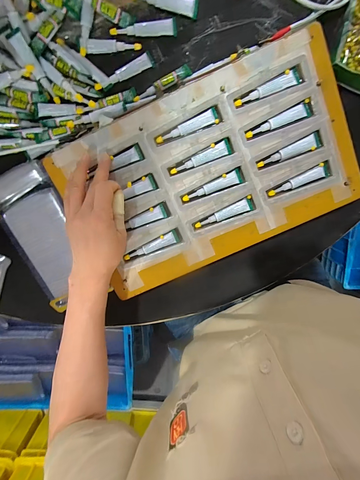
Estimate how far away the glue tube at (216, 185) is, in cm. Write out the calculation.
Endpoints: (181, 202), (242, 174)
Actual size ~ 9.3 cm
Apparent size = sqrt((242 - 181)**2 + (202 - 174)**2) = 67 px
Focal length ~ 240 px
Depth = focal length * actual size / apparent size = 240 * 9.3 / 67 = 33.3 cm
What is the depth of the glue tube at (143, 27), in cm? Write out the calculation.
Endpoints: (109, 30), (176, 27)
Actual size ~ 8.7 cm
Apparent size = sqrt((176 - 109)**2 + (30 - 27)**2) = 67 px
Depth = focal length * actual size / apparent size = 240 * 8.7 / 67 = 31.2 cm
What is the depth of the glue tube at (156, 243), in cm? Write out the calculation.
Endpoints: (123, 257), (178, 235)
Actual size ~ 8.7 cm
Apparent size = sqrt((178 - 123)**2 + (257 - 235)**2) = 59 px
Depth = focal length * actual size / apparent size = 240 * 8.7 / 59 = 35.4 cm
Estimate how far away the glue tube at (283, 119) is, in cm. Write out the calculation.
Endpoints: (247, 140), (311, 105)
Actual size ~ 9.7 cm
Apparent size = sqrt((311 - 247)**2 + (140 - 105)**2) = 73 px
Depth = focal length * actual size / apparent size = 240 * 9.7 / 73 = 31.9 cm
